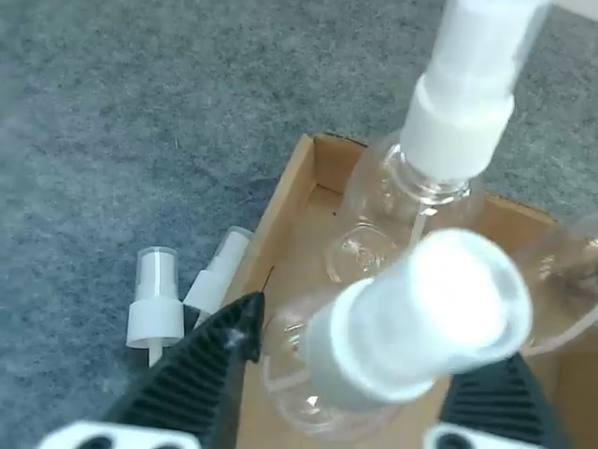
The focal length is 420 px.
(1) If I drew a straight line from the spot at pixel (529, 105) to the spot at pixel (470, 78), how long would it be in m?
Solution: 0.199 m.
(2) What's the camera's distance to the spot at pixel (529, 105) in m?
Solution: 0.252 m.
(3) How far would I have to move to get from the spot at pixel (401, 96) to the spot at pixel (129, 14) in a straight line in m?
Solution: 0.171 m.
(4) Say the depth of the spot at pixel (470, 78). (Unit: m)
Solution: 0.084 m.
